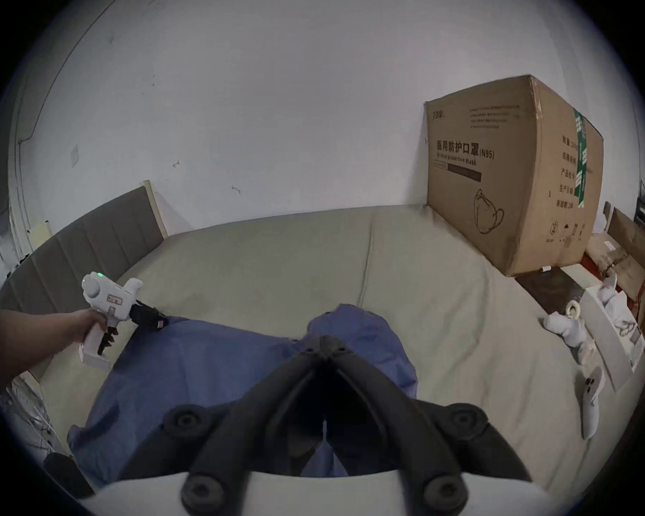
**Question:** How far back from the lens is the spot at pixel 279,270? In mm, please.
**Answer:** approximately 515mm

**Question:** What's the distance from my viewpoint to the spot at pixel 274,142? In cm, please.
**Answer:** approximately 78.0cm

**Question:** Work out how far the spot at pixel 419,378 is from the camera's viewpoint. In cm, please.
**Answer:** approximately 23.0cm

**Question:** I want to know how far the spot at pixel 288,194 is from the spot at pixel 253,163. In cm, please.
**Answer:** approximately 22.5cm

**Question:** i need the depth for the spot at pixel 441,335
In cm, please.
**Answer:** approximately 28.3cm

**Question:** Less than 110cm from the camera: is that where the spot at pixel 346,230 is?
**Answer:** yes

